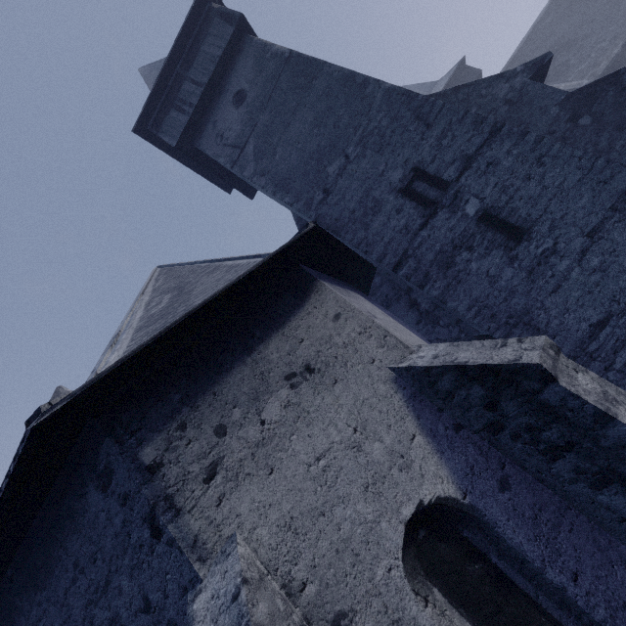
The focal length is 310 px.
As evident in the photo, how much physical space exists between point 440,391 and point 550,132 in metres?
7.80

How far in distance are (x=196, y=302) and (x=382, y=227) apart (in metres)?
4.15

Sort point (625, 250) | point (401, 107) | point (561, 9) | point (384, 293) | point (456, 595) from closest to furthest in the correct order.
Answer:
point (456, 595), point (625, 250), point (401, 107), point (384, 293), point (561, 9)

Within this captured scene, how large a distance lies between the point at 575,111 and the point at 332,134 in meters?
5.72

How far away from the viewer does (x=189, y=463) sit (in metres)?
3.38

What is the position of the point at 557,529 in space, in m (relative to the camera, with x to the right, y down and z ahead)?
(2.42, 2.15, 3.11)

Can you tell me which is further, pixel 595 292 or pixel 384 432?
pixel 595 292

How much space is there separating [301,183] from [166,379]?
222 inches

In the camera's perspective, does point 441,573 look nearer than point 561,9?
Yes

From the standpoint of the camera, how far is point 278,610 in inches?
99.7

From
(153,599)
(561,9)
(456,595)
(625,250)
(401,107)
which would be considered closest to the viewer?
(456,595)

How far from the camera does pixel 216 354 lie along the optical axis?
410 centimetres

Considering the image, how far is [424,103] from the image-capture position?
21.2 ft

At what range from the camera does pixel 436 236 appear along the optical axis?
624 cm

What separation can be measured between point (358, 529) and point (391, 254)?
16.4 feet

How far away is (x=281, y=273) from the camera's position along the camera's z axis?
15.8 feet

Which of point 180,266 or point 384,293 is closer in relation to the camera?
point 180,266

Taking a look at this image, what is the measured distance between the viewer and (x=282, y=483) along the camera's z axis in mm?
3289

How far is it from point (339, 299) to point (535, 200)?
4.11 metres

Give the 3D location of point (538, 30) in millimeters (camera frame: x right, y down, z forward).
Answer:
(15093, -18891, 20953)

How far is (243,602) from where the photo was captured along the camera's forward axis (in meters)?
2.40

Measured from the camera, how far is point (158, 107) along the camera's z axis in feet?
30.7

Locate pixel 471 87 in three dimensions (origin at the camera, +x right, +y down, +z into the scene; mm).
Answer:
(4237, -6010, 8344)
